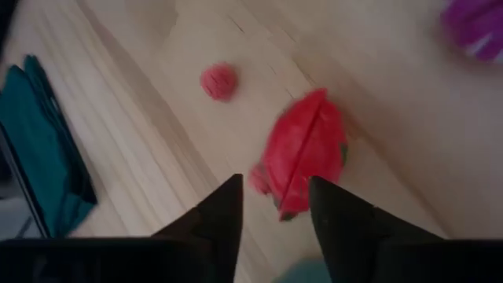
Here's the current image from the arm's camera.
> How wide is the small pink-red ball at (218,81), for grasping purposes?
around 0.028 m
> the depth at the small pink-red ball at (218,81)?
around 0.185 m
